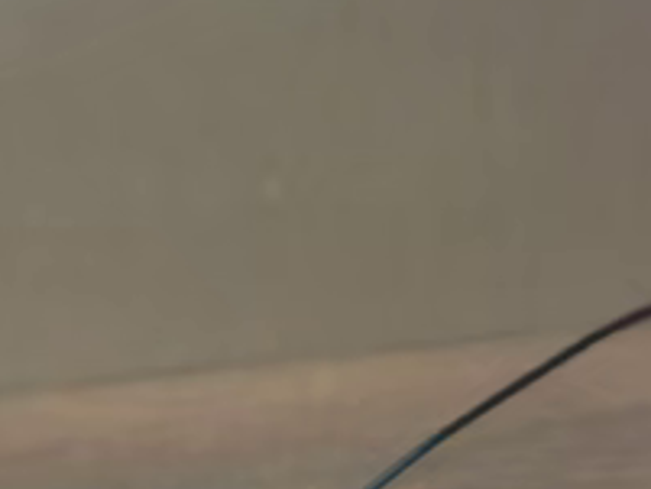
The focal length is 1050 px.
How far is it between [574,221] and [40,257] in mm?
301

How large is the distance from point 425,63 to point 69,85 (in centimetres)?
19.2

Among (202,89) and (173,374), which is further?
(173,374)

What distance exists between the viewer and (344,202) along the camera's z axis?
0.619 metres

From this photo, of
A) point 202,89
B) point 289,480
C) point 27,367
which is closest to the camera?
point 289,480

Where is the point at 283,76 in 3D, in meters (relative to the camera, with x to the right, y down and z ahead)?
(-0.025, -0.092, 0.591)

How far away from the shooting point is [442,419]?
57.9 cm

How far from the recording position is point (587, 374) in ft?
2.002

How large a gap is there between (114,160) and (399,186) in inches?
6.29

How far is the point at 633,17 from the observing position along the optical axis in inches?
23.59

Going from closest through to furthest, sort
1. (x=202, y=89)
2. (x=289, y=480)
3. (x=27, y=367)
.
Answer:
(x=289, y=480)
(x=202, y=89)
(x=27, y=367)

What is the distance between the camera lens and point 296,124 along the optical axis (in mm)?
601

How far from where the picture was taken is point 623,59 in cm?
60.7

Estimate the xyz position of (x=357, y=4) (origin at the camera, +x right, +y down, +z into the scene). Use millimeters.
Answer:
(13, -126, 582)

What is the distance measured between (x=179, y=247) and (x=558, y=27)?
0.231 meters

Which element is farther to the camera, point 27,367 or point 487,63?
point 27,367

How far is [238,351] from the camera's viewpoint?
25.44 inches

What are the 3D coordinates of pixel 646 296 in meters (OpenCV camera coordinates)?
(0.172, 0.030, 0.655)

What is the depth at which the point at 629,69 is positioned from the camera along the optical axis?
60.9cm

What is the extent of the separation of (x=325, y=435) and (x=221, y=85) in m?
0.198

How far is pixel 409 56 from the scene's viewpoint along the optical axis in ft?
1.950

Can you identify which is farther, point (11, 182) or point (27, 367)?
point (27, 367)

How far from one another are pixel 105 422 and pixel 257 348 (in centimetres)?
10.4
